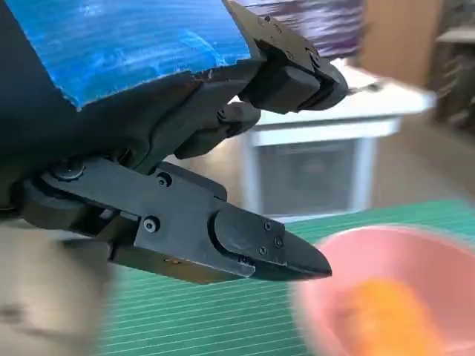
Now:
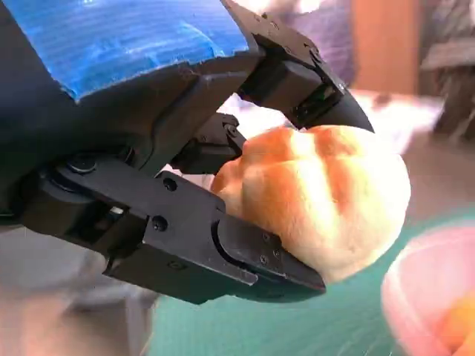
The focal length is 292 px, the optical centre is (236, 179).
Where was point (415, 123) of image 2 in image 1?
[405, 108]
